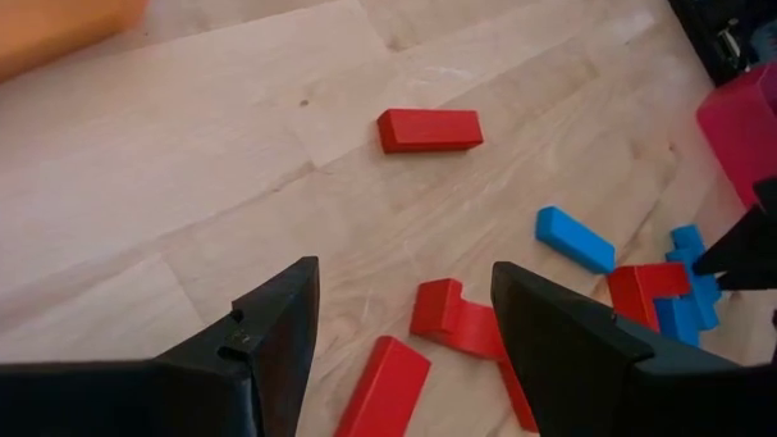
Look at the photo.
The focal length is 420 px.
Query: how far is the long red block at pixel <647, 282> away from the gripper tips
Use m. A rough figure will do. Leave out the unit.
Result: 0.32
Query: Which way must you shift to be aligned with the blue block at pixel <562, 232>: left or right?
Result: right
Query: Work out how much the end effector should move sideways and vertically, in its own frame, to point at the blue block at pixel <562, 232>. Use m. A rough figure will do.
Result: right 0.13, then down 0.07
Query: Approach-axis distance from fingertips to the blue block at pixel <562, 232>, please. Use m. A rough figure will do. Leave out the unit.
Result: 0.19
